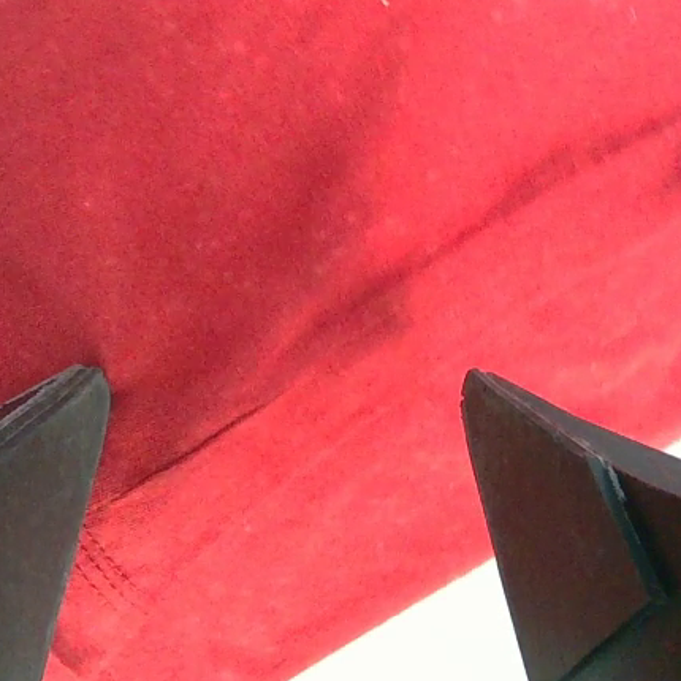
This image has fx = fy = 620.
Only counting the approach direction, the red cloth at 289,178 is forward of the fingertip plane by 40 mm.
